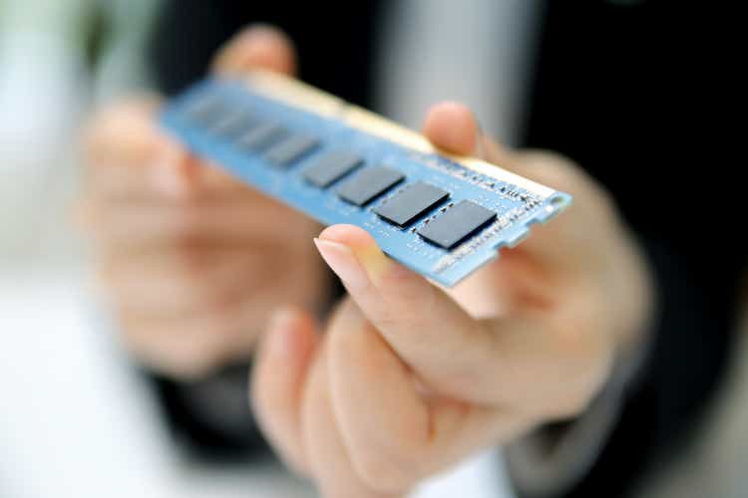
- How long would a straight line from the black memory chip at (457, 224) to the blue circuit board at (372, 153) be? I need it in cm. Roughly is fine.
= 4
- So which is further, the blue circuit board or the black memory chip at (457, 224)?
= blue circuit board
